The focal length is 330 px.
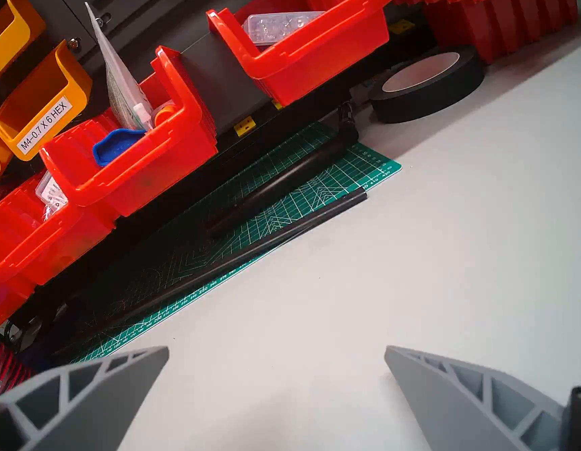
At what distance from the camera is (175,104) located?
0.674 feet

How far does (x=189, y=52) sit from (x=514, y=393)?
1.158ft

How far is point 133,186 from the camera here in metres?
0.213

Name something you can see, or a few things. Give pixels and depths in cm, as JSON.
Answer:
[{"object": "green cutting mat", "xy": [265, 216], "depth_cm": 30.7}]

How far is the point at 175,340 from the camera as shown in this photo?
228 mm

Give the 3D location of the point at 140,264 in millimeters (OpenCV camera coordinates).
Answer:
(-192, 48, 404)

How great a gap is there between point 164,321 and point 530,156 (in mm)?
282

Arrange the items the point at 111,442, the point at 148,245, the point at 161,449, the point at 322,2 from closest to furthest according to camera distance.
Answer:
the point at 111,442, the point at 161,449, the point at 322,2, the point at 148,245

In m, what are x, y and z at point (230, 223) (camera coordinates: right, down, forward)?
(-0.058, -0.003, 0.320)

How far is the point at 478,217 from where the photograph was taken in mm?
167

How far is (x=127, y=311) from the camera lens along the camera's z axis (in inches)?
11.16

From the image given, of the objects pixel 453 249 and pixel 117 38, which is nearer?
pixel 453 249

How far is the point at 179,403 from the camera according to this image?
174 mm

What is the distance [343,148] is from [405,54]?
0.207 metres

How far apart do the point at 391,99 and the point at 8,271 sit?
347 millimetres

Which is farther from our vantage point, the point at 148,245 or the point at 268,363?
the point at 148,245

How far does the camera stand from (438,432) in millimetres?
77

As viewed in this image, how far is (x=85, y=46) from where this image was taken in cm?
31.1
